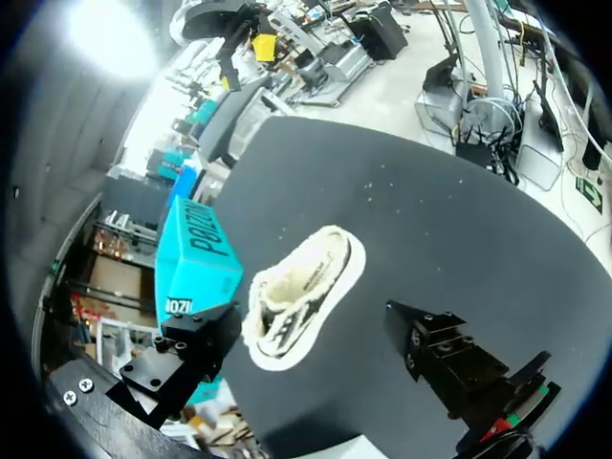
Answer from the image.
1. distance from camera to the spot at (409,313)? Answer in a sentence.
In this image, the depth of the spot at (409,313) is roughly 0.08 m.
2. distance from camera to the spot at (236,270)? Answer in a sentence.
In this image, the depth of the spot at (236,270) is roughly 0.43 m.
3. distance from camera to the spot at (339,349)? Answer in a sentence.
In this image, the depth of the spot at (339,349) is roughly 0.25 m.
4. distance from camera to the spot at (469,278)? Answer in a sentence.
In this image, the depth of the spot at (469,278) is roughly 0.17 m.
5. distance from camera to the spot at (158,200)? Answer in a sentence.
In this image, the depth of the spot at (158,200) is roughly 1.34 m.
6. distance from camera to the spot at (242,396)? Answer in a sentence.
In this image, the depth of the spot at (242,396) is roughly 0.34 m.
